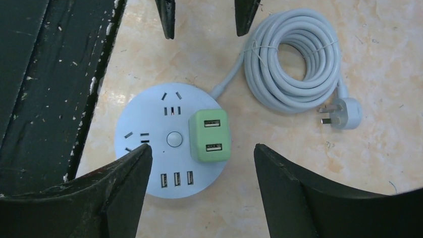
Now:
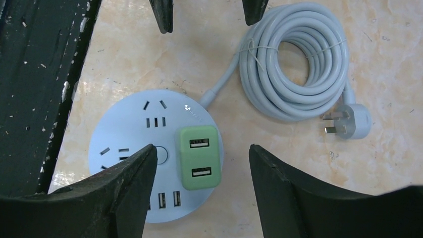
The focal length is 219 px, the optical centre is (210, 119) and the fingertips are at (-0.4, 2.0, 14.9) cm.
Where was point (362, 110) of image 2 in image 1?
[354, 103]
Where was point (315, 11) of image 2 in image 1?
[310, 16]
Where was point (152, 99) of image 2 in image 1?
[169, 91]
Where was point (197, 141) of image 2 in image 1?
[210, 121]
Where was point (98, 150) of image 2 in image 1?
[122, 134]
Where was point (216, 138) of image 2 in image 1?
[226, 120]
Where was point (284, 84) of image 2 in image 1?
[284, 79]
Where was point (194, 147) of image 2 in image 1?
[208, 127]
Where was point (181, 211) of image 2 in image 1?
[193, 189]
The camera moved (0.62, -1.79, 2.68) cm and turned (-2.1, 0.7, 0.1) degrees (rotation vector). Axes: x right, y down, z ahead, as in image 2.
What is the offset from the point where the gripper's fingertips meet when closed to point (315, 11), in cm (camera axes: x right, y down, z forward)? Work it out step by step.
Match in image 1: (310, 16)
Lens distortion: small
With the camera's turn undone = (310, 16) rotated by (2.1, -0.7, -0.1) degrees = (308, 6)
Parallax in x = 308 - 315 = -7 px, too small to triangulate
Depth ≈ 19.1 cm
Right of the camera ≈ 9.3 cm
Down from the camera ≈ -9.5 cm
Offset = (right, down, depth) - fingertips = (9.3, -9.5, 19.1) - (-0.4, 2.0, 14.9) = (9.7, -11.5, 4.2) cm
If I closed now, would that point be between the fingertips? no
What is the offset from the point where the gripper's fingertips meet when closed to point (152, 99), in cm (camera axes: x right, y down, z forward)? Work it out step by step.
Match in image 1: (169, 91)
Lens distortion: small
With the camera's turn undone = (169, 91) rotated by (2.1, -0.7, -0.1) degrees = (166, 83)
Parallax in y = 83 - 99 = -16 px
Pixels from centre = 83 - 119 = -36 px
Depth = (focal length · move down - pixels from centre · move ahead) / parallax = (219 · (-1.79) - (-36) · 2.68) / (-16) = (-392.01 - (-96.48)) / (-16) = -295.53 / (-16) = 18.5 cm
Right of the camera = (x - centre x) · depth / focal length = (152 - 210) · 18.5 / 219 = -4.9 cm
Down from the camera = (y - centre y) · depth / focal length = (99 - 119) · 18.5 / 219 = -1.7 cm
Offset = (right, down, depth) - fingertips = (-4.9, -1.7, 18.5) - (-0.4, 2.0, 14.9) = (-4.5, -3.7, 3.6) cm
If I closed now, would that point be between the fingertips? no
